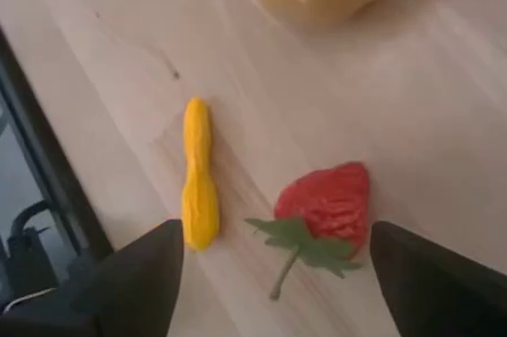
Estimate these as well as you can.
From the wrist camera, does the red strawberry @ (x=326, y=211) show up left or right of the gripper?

right

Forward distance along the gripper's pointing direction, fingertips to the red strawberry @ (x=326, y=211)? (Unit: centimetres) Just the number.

1.4

